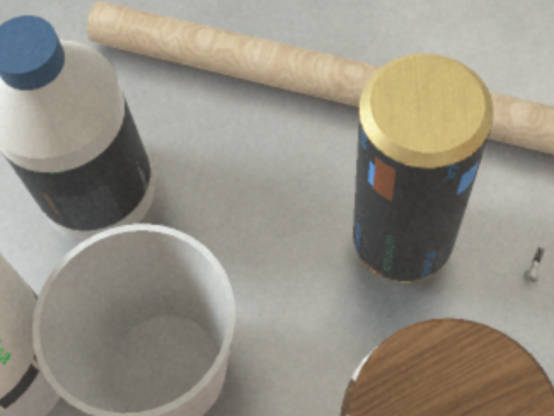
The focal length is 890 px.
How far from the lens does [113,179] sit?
0.44 m

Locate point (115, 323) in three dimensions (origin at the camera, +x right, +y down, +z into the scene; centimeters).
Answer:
(-8.1, 5.7, 44.2)

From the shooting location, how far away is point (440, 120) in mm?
350

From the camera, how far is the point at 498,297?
1.501 ft

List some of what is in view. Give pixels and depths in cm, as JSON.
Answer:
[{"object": "bottle", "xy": [65, 128], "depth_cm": 39.3}, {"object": "cup", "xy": [137, 326], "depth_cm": 45.7}]

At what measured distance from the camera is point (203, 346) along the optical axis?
0.45m

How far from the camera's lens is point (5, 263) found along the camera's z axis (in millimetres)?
379

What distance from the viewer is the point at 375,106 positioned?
1.162 feet

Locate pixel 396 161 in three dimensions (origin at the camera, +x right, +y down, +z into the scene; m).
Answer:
(0.047, -0.018, 0.349)

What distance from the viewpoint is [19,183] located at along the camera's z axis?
502mm

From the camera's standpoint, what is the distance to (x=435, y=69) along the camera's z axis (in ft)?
1.18
